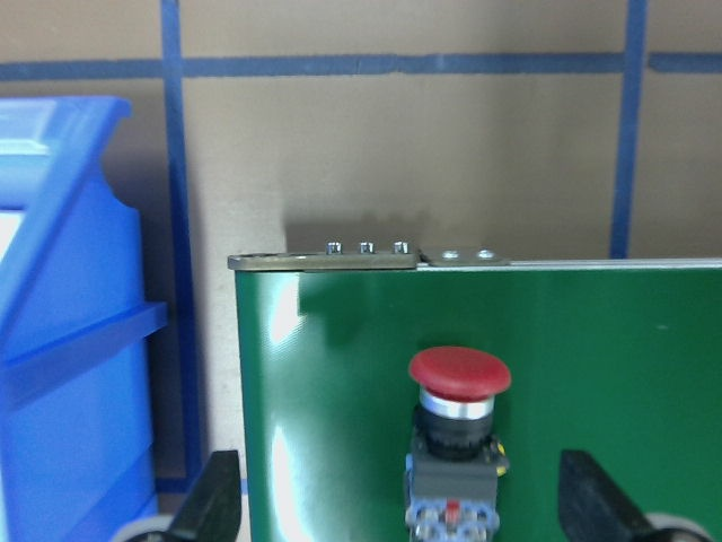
the red cap located at (455, 373) vert. offset from the gripper axis, wrist cam ... 1.0 cm up
the red cap located at (455, 373) side relative to gripper (left/right) ... Right
the red cap located at (455, 373) distance along gripper axis ... 5.8 cm
